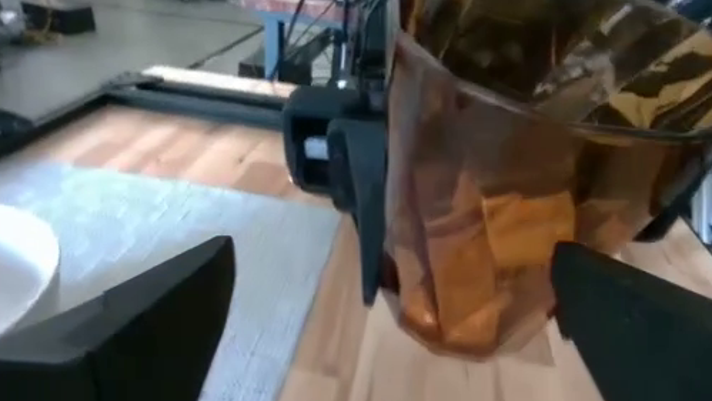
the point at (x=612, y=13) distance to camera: 143 millimeters.
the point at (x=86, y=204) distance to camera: 462 millimeters.
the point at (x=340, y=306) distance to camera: 371 millimeters.
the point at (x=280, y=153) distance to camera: 604 millimeters.
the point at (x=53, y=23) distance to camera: 4290 millimeters.
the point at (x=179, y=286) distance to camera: 79 millimeters.
